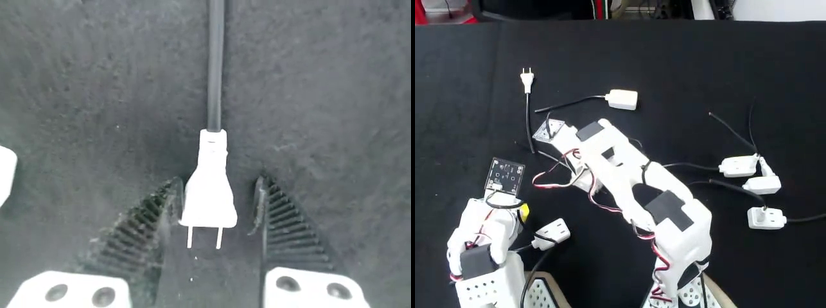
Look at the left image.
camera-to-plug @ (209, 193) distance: 0.112 meters
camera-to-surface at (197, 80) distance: 0.099 meters
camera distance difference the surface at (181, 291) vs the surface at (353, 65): 0.061 meters
